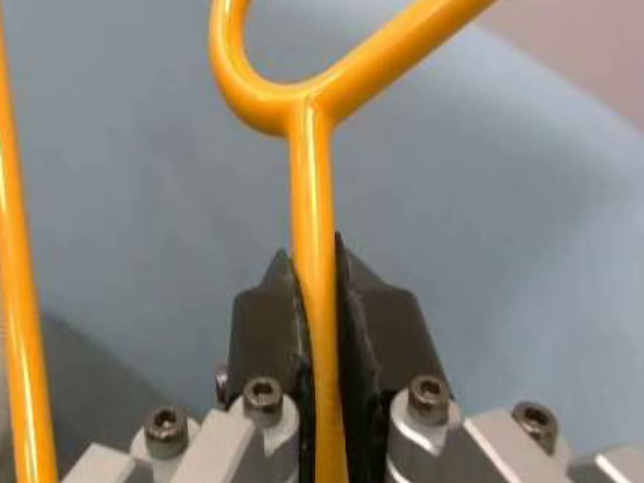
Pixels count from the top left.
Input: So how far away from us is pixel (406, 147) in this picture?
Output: Close to 44.3 cm.
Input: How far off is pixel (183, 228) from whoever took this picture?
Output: Roughly 49.9 cm from the viewpoint.
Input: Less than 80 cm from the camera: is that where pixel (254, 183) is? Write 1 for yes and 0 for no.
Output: 1
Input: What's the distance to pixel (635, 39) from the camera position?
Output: It's 51.3 cm away.
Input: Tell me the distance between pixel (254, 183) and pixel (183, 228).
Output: Straight line: 8.8 cm.
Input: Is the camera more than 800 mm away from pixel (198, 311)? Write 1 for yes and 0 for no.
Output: 0
